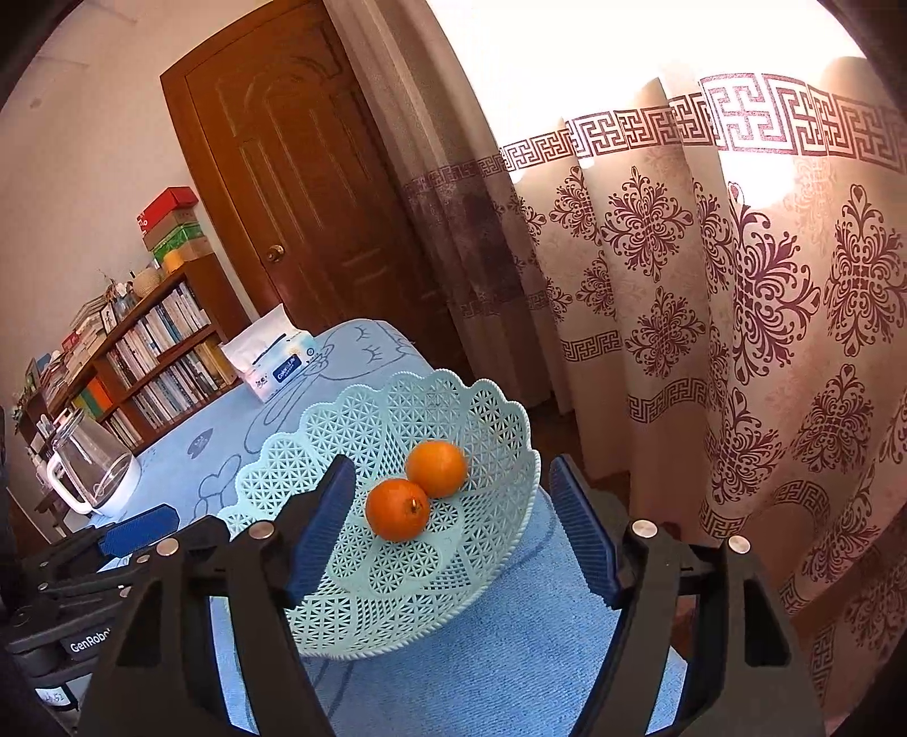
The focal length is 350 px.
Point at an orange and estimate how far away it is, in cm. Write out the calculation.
Location: (436, 464)
Edge pixels: (415, 447), (460, 486)
Size in pixels = √((460 - 415)² + (486 - 447)²) = 60 px
True size ≈ 3.8 cm
Depth = focal length × true size / size in pixels = 350 × 3.8 / 60 = 22.2 cm
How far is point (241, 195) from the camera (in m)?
1.10
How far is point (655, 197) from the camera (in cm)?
33.4
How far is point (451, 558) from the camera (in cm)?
18.3
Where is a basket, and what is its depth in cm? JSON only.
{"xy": [382, 594], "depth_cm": 17.4}
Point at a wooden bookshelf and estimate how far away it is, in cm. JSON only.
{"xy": [203, 275], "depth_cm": 106.9}
